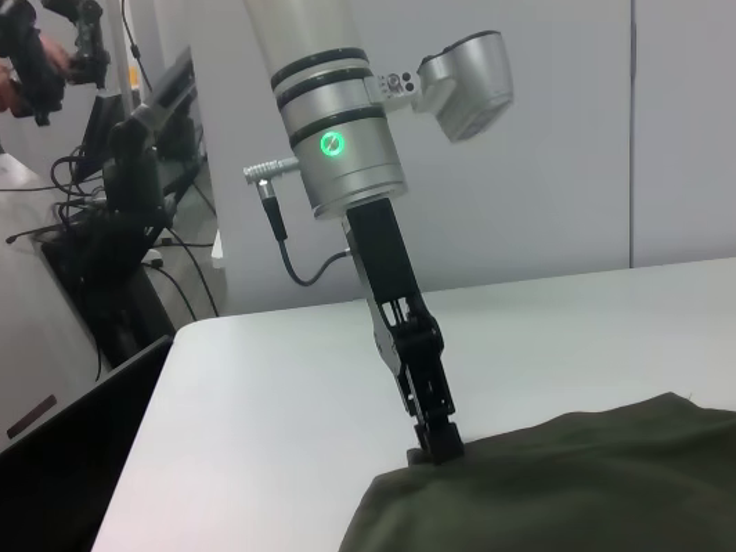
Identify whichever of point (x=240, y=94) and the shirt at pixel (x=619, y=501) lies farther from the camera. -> Point (x=240, y=94) is the more distant one.
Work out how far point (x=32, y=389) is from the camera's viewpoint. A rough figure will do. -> Somewhere near 164 centimeters.
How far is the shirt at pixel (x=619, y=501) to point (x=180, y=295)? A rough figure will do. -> Looks like 150 centimeters.
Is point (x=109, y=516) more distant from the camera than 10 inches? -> yep
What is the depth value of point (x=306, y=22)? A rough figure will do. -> It's roughly 45 centimeters from the lens.
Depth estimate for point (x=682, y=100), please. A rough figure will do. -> 78 centimeters.
